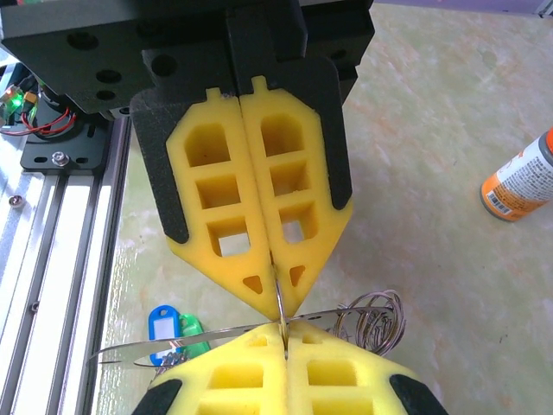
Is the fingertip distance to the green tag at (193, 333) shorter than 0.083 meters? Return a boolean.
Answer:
False
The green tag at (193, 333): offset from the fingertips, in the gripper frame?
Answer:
Left by 0.068 meters, down by 0.124 meters, forward by 0.126 meters
